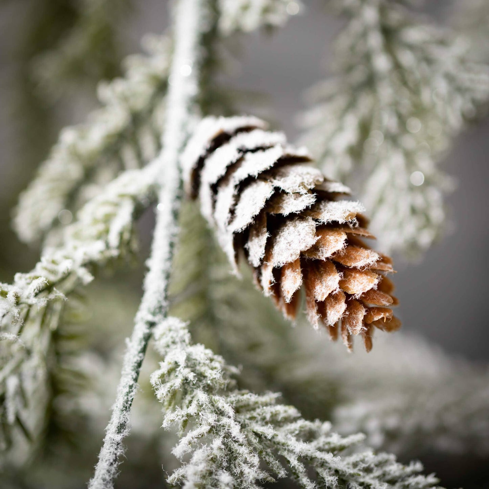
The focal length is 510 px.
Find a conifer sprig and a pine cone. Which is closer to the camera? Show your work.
Conifer sprig: at (100, 143), depth ≈ 12.3 cm
Pine cone: at (289, 226), depth ≈ 8.2 cm
Compare the depths: 8.2 < 12.3
Closer to the camera: pine cone
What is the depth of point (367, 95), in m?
0.126
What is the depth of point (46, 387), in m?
0.108
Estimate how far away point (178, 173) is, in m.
0.098
